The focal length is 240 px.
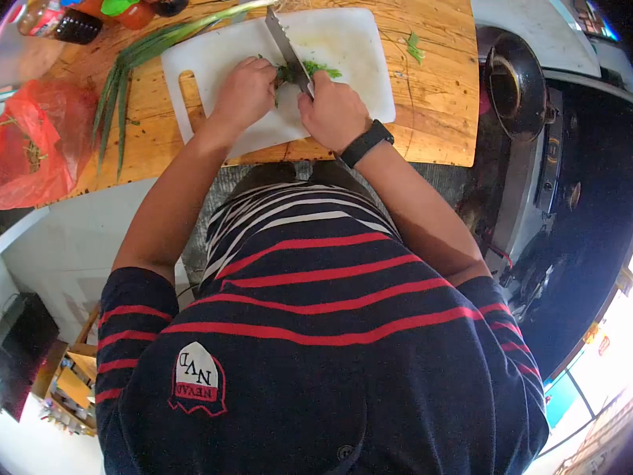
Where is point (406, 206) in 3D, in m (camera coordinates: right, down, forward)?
(0.109, -0.038, 0.279)

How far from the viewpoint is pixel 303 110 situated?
0.928 ft

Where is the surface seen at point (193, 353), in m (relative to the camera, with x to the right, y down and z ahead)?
(-0.082, 0.078, 0.135)

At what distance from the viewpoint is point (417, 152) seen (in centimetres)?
47.8

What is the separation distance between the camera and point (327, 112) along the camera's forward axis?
0.855ft

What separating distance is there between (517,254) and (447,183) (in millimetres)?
700

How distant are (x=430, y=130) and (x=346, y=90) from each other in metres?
0.29

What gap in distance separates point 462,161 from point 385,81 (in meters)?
0.28

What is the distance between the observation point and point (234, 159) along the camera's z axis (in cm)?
41.1

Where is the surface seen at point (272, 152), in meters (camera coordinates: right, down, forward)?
(-0.078, -0.153, 0.418)

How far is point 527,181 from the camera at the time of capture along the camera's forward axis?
97.9 centimetres

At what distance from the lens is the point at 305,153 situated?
43.1 centimetres

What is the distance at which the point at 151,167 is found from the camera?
0.38 meters

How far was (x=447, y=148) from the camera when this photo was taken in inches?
19.10

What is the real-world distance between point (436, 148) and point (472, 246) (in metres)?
0.29

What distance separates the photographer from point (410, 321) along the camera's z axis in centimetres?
17.0

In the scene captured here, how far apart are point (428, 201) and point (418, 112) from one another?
0.28 meters
